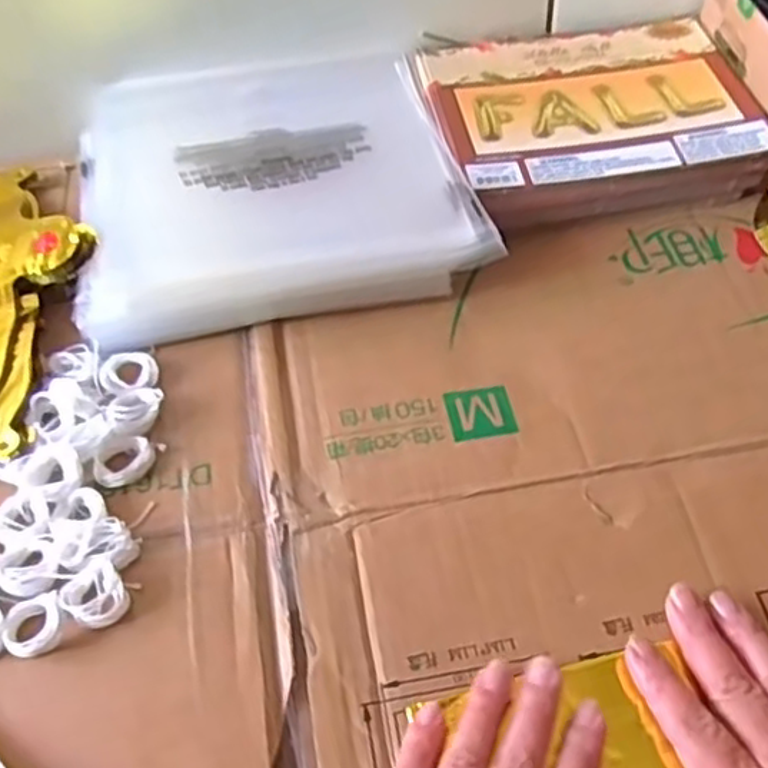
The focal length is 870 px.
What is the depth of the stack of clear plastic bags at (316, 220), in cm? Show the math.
Edges: (74, 312), (501, 236)
Actual size ~ 26.9 cm
Size in pixels = sqrt((501 - 74)**2 + (312 - 236)**2) = 434 px
Distance = focal length * actual size / size in pixels = 870 * 26.9 / 434 = 53.9 cm
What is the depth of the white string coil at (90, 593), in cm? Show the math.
Edges: (72, 618), (120, 575)
Actual size ~ 2.9 cm
Size in pixels = sqrt((120 - 72)**2 + (618 - 575)**2) = 64 px
Distance = focal length * actual size / size in pixels = 870 * 2.9 / 64 = 39.4 cm
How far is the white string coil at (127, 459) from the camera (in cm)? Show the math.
Edges: (92, 462), (154, 462)
Actual size ~ 3.1 cm
Size in pixels = 154 - 92 = 62 px
Distance = focal length * actual size / size in pixels = 870 * 3.1 / 62 = 43.5 cm
